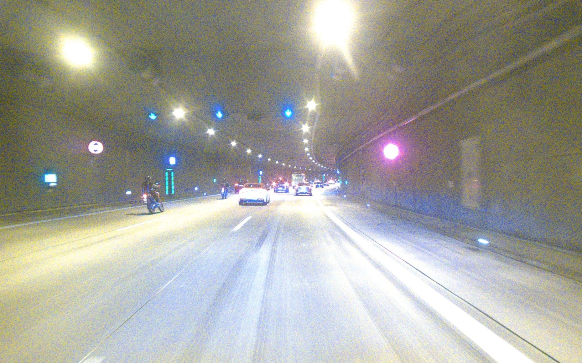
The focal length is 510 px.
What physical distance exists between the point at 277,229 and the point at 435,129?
7693mm

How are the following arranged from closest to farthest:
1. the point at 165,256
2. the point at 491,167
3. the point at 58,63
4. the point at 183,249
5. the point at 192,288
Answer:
the point at 192,288 < the point at 165,256 < the point at 183,249 < the point at 491,167 < the point at 58,63

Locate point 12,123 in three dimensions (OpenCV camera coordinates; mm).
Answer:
(-10497, -2070, 19107)

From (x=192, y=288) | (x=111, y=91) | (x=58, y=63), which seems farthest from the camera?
(x=111, y=91)

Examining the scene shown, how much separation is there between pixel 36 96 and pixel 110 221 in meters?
6.74

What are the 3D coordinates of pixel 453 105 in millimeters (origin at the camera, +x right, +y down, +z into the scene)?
(5520, -2474, 17114)

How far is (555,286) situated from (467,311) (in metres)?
2.45

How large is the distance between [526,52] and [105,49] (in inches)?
497

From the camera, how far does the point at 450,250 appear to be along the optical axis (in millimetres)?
11625

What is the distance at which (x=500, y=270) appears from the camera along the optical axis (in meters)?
9.01

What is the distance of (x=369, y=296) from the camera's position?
22.3 ft

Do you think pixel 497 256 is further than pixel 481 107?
No

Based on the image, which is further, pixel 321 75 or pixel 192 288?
pixel 321 75

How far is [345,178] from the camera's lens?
207 feet

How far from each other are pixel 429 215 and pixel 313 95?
25.2 ft

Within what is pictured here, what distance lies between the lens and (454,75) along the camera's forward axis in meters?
17.0

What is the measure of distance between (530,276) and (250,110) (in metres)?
19.9

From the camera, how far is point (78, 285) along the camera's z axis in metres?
7.28

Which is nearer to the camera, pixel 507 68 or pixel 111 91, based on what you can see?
pixel 507 68

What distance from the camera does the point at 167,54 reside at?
1750 cm

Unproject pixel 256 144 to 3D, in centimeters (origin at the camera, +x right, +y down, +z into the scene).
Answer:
(-340, -352, 5015)

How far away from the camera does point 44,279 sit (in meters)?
7.61

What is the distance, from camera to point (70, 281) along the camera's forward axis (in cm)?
752
